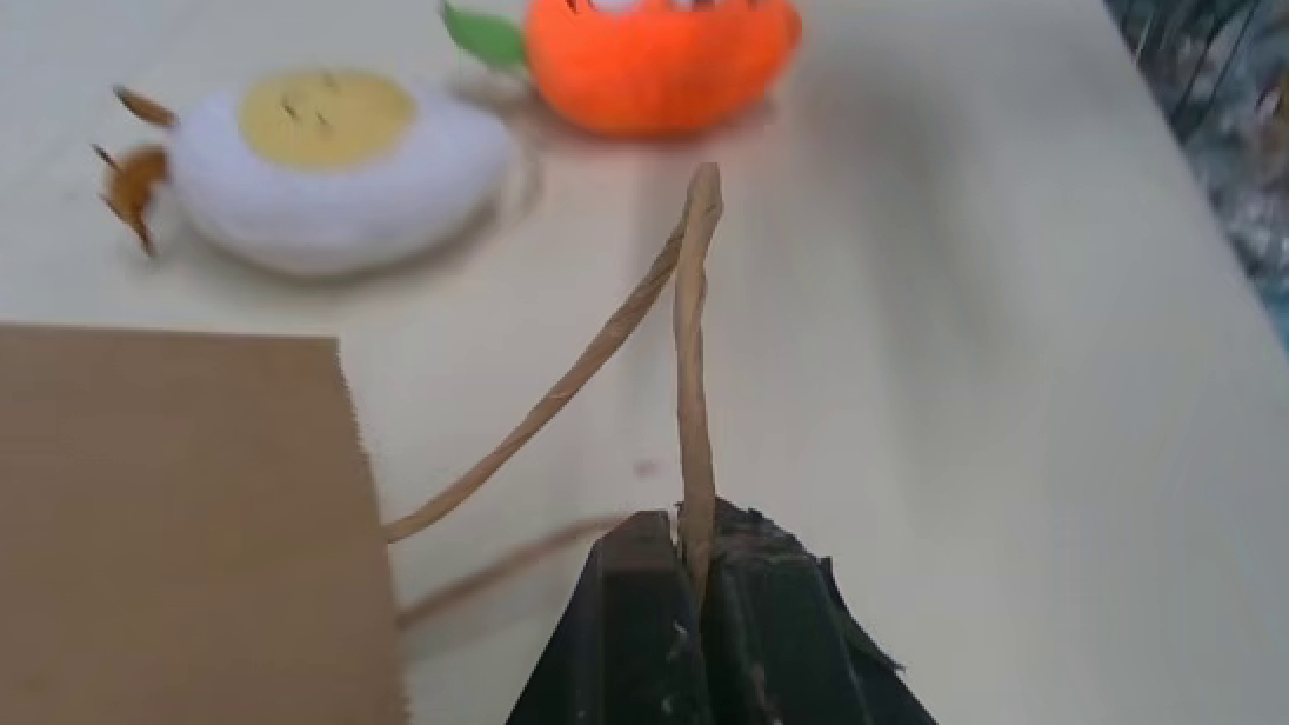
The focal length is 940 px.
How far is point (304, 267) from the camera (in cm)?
25.5
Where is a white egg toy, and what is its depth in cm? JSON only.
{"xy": [318, 170], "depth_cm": 24.2}
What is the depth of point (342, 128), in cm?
24.5
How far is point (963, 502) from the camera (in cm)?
21.1
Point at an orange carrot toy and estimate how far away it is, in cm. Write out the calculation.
Pixel: (643, 45)
Opposite edges: (459, 44), (796, 44)
Span in the image = 796 - 459 = 337 px
True span ≈ 11.0 cm
Distance from the camera = focal length * true span / span in the image = 940 * 11.0 / 337 = 30.7 cm
